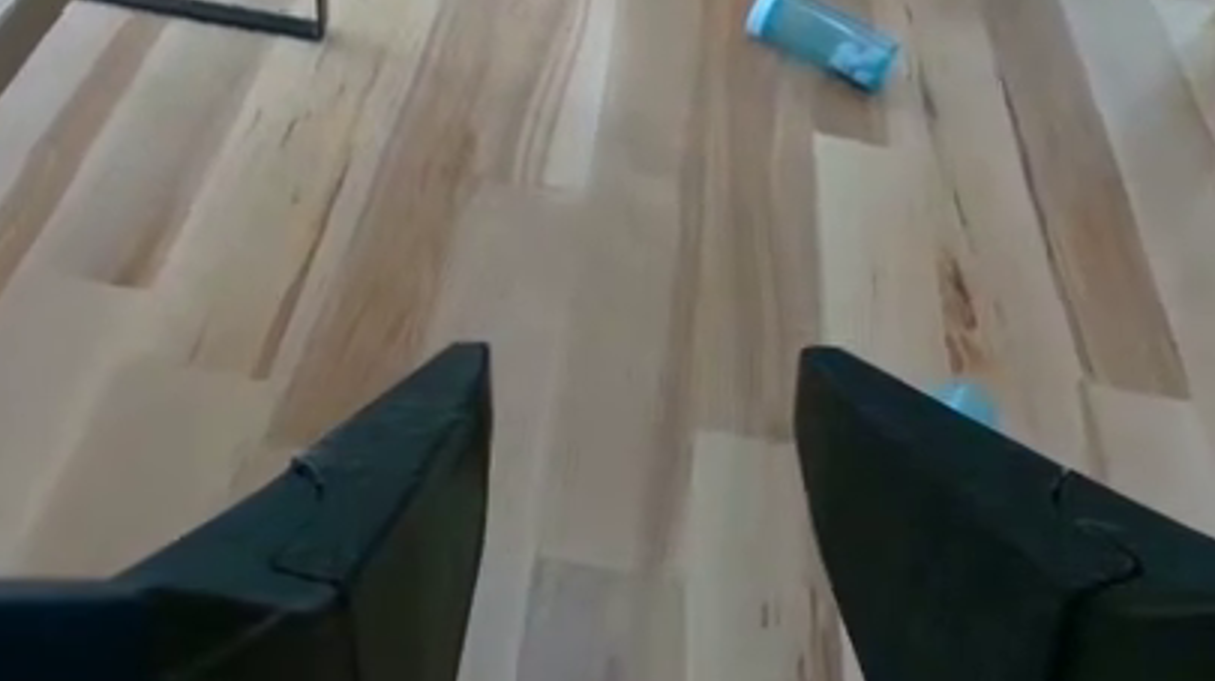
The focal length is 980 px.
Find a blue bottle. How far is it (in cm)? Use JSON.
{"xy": [796, 22], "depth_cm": 41.9}
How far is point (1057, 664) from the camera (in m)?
0.06
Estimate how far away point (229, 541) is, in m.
0.06
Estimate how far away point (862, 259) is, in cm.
35.9
